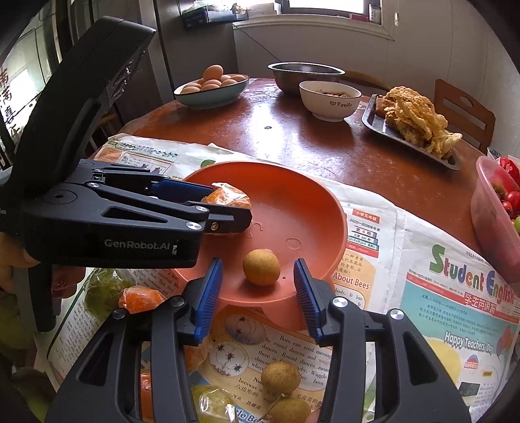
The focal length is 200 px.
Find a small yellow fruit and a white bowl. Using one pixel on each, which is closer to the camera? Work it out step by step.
Small yellow fruit: pixel (260, 265), depth ≈ 13.1 cm
White bowl: pixel (325, 107), depth ≈ 27.9 cm
Compare the depths: 13.1 < 27.9
Answer: small yellow fruit
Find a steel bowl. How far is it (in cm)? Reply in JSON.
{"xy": [289, 74], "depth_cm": 34.1}
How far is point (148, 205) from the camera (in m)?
0.088
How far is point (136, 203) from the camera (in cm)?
8.5
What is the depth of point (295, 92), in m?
0.383
